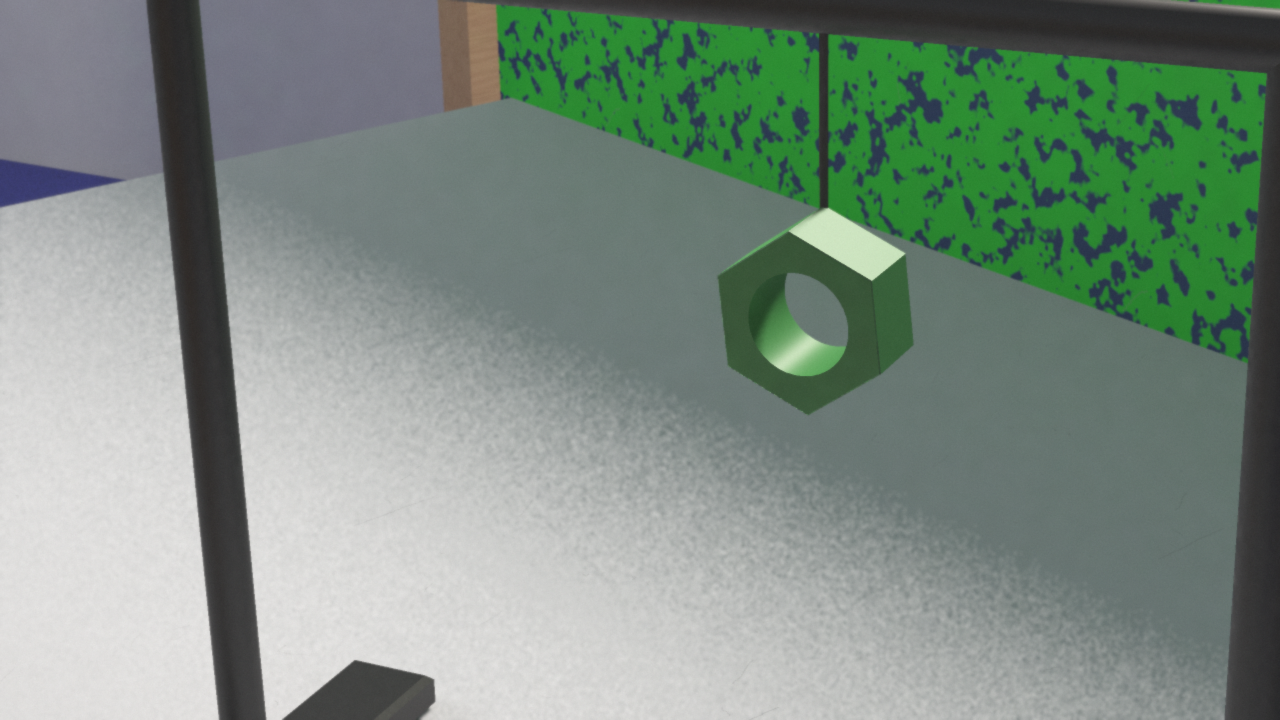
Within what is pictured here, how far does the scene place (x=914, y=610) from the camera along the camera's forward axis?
843 mm

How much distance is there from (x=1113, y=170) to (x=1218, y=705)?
1.172ft

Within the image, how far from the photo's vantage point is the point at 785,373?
0.574m

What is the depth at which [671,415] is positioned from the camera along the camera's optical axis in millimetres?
1008

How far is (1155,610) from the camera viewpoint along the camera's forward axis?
0.838 m

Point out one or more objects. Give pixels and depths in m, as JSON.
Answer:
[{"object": "nut", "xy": [774, 332], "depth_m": 0.583}]

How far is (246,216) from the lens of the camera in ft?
4.155

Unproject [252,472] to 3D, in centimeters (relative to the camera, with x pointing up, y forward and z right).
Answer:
(-4.3, 96.6, -15.0)

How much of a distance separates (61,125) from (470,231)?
9.274 ft

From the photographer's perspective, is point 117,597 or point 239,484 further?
point 117,597

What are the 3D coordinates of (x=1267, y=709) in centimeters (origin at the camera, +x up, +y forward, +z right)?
(-7.9, 56.5, 14.2)

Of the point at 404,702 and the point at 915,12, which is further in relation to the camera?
the point at 404,702

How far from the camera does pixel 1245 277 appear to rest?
1032mm

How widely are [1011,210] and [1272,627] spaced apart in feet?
1.951

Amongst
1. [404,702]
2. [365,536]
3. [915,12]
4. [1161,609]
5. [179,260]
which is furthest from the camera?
[365,536]

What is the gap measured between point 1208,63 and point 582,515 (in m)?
0.440

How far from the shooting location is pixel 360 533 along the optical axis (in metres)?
0.912

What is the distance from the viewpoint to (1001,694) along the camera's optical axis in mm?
788
